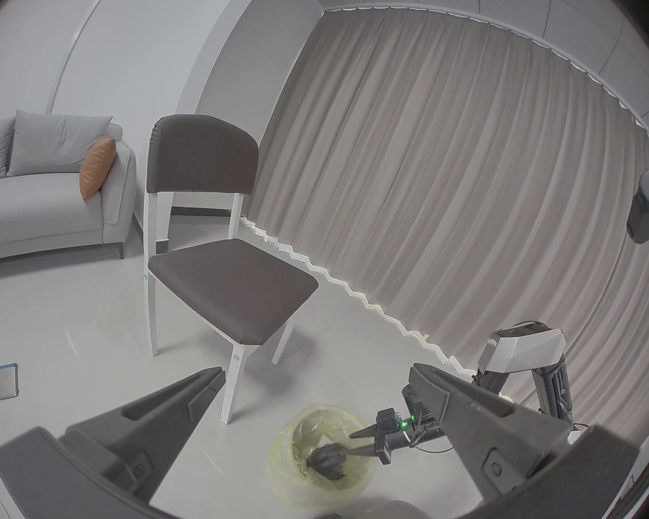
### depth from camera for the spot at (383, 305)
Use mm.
About 1613 mm from the camera.

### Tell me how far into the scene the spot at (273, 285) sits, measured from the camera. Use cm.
The depth is 52.2 cm.

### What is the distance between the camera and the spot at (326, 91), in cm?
About 164.1 cm.

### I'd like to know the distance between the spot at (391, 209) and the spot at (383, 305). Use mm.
Best guess: 772 mm.

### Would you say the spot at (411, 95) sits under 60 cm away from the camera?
No

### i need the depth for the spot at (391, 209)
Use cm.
152.2 cm, roughly.

